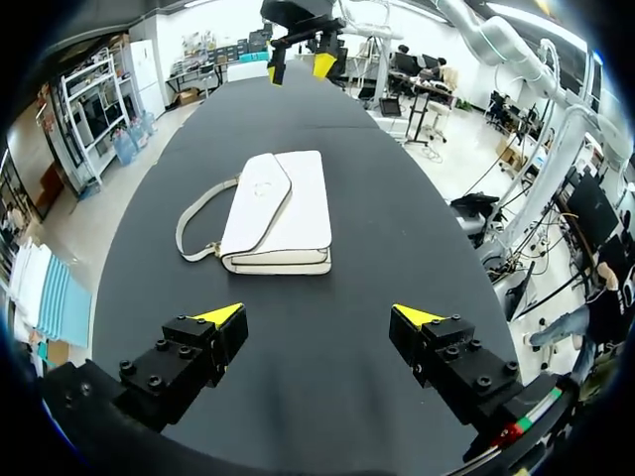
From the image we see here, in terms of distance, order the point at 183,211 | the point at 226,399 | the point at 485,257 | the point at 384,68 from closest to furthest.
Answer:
the point at 226,399 → the point at 183,211 → the point at 485,257 → the point at 384,68

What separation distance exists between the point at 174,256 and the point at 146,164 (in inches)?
109.84

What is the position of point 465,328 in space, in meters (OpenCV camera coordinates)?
(0.058, 0.037, 0.061)

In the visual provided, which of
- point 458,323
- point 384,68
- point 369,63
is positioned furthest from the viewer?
point 369,63

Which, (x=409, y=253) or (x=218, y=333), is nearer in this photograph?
(x=218, y=333)

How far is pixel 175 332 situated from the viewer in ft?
0.193

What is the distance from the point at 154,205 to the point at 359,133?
0.545m

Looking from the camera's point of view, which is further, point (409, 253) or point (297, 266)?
point (409, 253)

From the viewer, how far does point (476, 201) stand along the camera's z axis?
90.3cm

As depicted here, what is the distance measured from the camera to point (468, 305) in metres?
0.240

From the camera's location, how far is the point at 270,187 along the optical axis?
280mm

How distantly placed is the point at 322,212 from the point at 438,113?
9.220 feet

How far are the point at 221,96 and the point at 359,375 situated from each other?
3.972ft

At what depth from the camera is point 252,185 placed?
0.944 ft

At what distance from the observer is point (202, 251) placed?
10.97 inches

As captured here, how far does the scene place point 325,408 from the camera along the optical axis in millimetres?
171

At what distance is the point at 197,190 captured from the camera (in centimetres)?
36.7

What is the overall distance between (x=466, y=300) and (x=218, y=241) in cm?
38.8

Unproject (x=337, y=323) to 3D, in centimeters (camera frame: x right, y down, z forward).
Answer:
(2.4, 10.4, 23.3)

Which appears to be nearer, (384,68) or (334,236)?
(334,236)

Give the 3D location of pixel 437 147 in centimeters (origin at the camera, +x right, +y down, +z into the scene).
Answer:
(152.1, -112.8, 218.7)

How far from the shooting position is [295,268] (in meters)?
0.251

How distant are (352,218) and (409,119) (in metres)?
2.038
